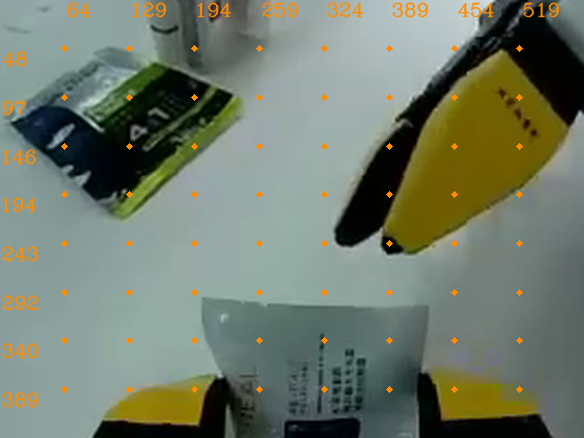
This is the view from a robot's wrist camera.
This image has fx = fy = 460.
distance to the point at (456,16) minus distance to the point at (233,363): 28.1 cm
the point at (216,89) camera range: 31.0 cm
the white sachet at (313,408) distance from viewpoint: 11.7 cm
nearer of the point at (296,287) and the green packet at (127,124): The point at (296,287)
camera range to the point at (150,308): 22.7 cm
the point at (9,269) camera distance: 23.6 cm
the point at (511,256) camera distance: 24.2 cm
